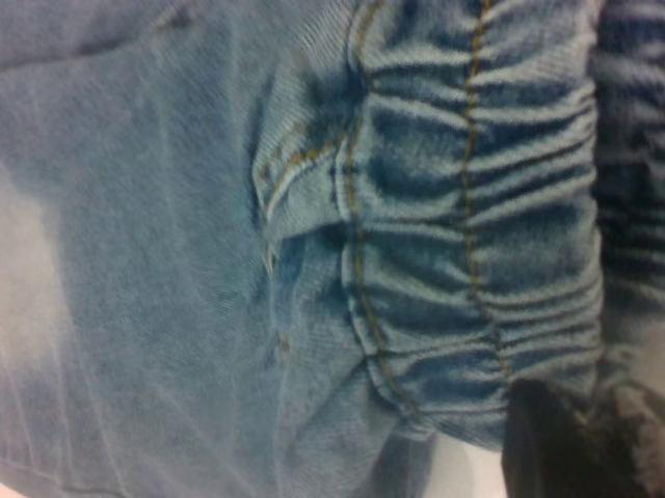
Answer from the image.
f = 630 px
<question>In this picture, how far from the camera is the spot at column 600, row 481?</question>
<answer>3.5in</answer>
<question>Depth estimate for the spot at column 446, row 375, please.</question>
<answer>5.9in</answer>
<question>Which of the spot at column 449, row 391 and the spot at column 36, row 17 is the camera farther from?</question>
<answer>The spot at column 36, row 17</answer>
<question>Say which is nearer to the lens: the spot at column 139, row 359 or the spot at column 28, row 431.</question>
<answer>The spot at column 139, row 359</answer>
<question>The spot at column 122, row 399 is how far from the camera?</question>
<answer>9.9in</answer>
